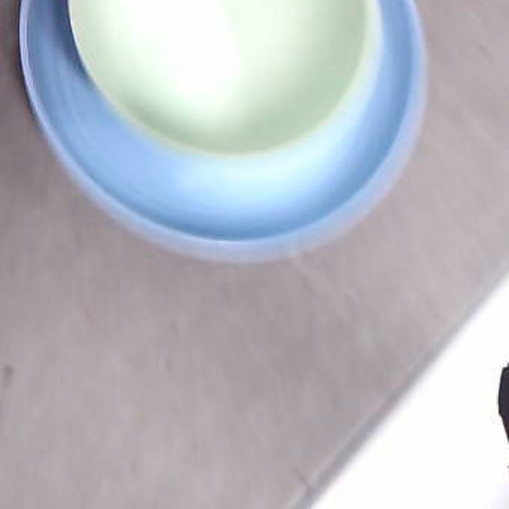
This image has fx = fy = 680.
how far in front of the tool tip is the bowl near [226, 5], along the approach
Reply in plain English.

Moving straight along its axis, the tool tip reaches the level of the bowl near [226, 5] after 26.9 cm.

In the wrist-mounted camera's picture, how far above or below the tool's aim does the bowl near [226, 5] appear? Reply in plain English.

The TCP, moving up or down in the tool frame to center on the bowl near [226, 5], needs to go 5.3 cm up.

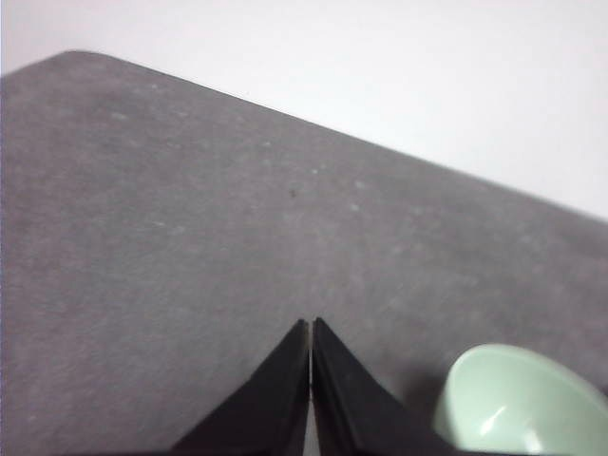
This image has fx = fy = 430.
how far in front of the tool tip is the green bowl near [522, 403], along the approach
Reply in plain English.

Moving straight along its axis, the tool tip reaches the level of the green bowl near [522, 403] after 12.3 cm.

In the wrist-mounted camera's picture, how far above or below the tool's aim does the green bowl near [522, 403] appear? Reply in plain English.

The TCP, moving up or down in the tool frame to center on the green bowl near [522, 403], needs to go 13.7 cm down.

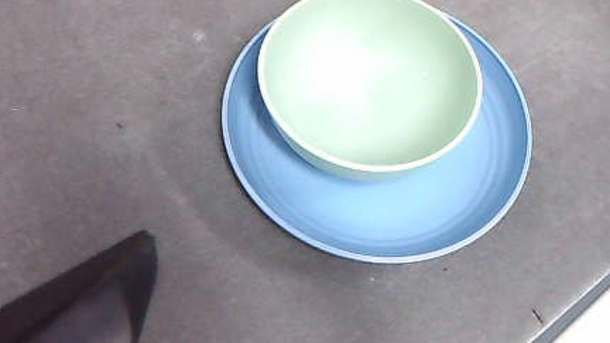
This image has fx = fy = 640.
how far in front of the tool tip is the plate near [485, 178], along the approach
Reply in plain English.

Moving straight along its axis, the tool tip reaches the level of the plate near [485, 178] after 26.5 cm.

